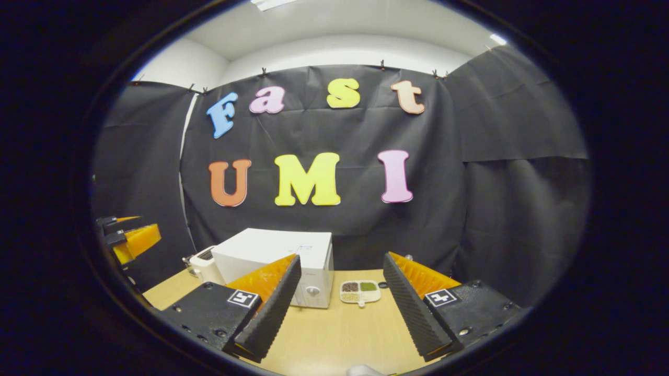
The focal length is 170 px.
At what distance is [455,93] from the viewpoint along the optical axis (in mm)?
656

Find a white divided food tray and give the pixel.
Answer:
[359, 291]

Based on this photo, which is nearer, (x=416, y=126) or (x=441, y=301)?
(x=441, y=301)

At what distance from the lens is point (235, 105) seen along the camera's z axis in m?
0.759

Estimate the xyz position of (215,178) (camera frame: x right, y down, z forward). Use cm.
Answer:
(-73.5, -9.2, 80.6)

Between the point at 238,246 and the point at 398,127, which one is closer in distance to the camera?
the point at 238,246

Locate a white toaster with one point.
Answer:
[202,263]

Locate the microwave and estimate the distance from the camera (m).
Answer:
(275, 255), 0.491 m

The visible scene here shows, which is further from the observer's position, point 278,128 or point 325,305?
point 278,128

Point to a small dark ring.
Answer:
(383, 285)

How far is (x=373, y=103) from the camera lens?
0.819 m

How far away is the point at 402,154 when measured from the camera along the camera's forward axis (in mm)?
832

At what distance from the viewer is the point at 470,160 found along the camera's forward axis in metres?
0.703

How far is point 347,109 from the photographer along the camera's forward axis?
0.832m

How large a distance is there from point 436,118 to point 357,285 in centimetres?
109.0

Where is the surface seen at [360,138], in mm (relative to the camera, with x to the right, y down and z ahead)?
(126, -328, 852)

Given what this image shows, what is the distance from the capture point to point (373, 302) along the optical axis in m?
0.497

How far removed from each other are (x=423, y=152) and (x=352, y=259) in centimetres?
80.3

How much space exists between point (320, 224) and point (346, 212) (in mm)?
162

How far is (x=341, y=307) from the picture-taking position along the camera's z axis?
1.588 feet

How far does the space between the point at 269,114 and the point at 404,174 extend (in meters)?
0.857
